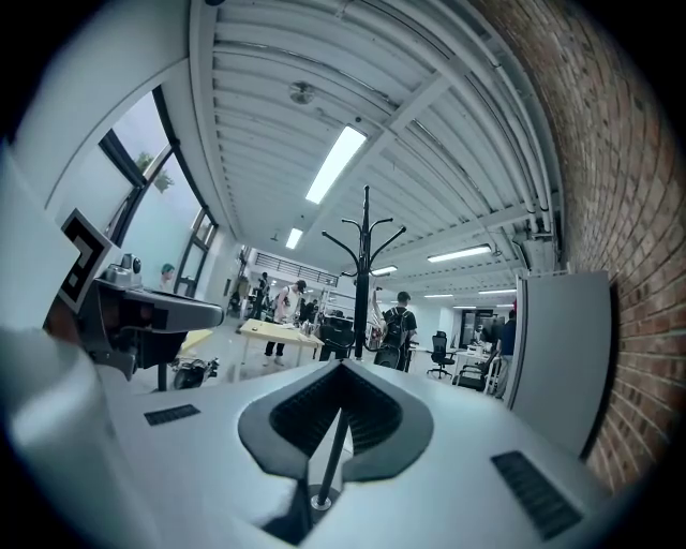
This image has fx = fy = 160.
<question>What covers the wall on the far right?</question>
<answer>The wall on the far right is covered in reddish-brown brick.</answer>
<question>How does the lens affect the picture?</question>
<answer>The fisheye lens bends straight lines and leaves the corners dark.</answer>
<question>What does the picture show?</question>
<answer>A fisheye view over a pale gripper shows a black coat stand in a workspace with people, tables and chairs under a white ribbed ceiling.</answer>
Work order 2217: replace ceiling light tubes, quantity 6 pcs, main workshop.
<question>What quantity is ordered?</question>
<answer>6 pcs</answer>
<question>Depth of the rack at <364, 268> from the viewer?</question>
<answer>0.69 meters.</answer>
